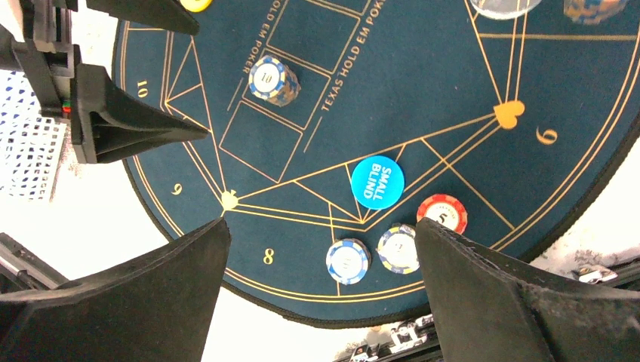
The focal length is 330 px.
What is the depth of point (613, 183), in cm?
24.7
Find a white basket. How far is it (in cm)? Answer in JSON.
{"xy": [32, 135], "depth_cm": 45.5}
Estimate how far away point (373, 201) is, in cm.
30.6
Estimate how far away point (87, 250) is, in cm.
46.2
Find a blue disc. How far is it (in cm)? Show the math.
Pixel: (376, 177)
Edges: (377, 155), (377, 209)
Size in the image = 209 − 155 = 54 px
Actual size ≈ 5.0 cm
Distance = focal length × actual size ÷ size in the image = 330 × 5.0 ÷ 54 = 30.6 cm
